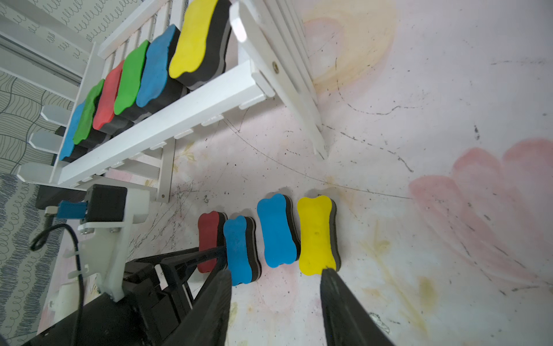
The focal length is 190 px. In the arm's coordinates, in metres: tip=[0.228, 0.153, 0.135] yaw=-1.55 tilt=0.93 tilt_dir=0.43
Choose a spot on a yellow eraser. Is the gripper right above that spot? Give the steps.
Yellow eraser: pixel (319, 256)
Going straight down, the gripper lands at: (332, 264)
Error right in the image ≈ -0.006 m
Error up in the image ≈ 0.007 m
Image right, in the arm's axes = (cos(yaw), sin(yaw)) = (cos(-1.55), sin(-1.55)) = (0.021, -1.000)
Image up, in the arm's axes = (-sin(yaw), cos(yaw)) = (1.000, 0.021)
Move = error right · image right + error up · image up = -0.006 · (0.021, -1.000) + 0.007 · (1.000, 0.021) = (0.007, 0.006) m
Target = tip + move = (0.228, 0.153) + (0.007, 0.006) = (0.235, 0.159) m
Distance to move = √(0.007² + 0.006²) = 0.009 m
Lined up (within 0.02 m)? 0.009 < 0.02, so yes
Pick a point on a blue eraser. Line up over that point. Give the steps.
Blue eraser: pixel (281, 240)
Going straight down, the gripper lands at: (332, 264)
Error right in the image ≈ -0.048 m
Error up in the image ≈ 0.021 m
Image right, in the arm's axes = (cos(yaw), sin(yaw)) = (cos(-1.55), sin(-1.55)) = (0.021, -1.000)
Image up, in the arm's axes = (-sin(yaw), cos(yaw)) = (1.000, 0.021)
Move = error right · image right + error up · image up = -0.048 · (0.021, -1.000) + 0.021 · (1.000, 0.021) = (0.020, 0.048) m
Target = tip + move = (0.228, 0.153) + (0.020, 0.048) = (0.248, 0.201) m
Distance to move = √(0.020² + 0.048²) = 0.052 m
Lined up before moving (within 0.02 m)? 0.052 ≥ 0.02, so no
